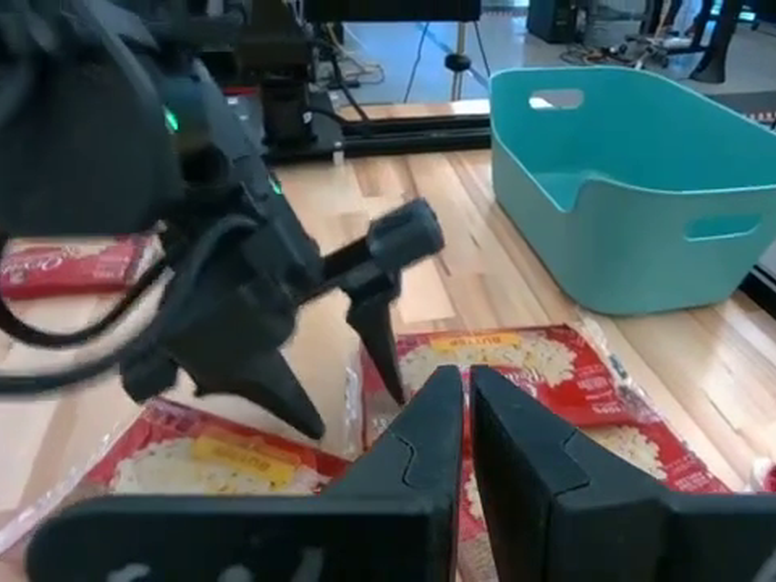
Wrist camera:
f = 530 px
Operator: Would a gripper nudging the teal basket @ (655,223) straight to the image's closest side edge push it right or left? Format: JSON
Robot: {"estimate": "right"}
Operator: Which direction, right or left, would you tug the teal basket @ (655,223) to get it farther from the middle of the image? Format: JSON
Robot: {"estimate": "right"}
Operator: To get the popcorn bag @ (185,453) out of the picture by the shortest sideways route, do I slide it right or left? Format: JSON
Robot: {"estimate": "left"}
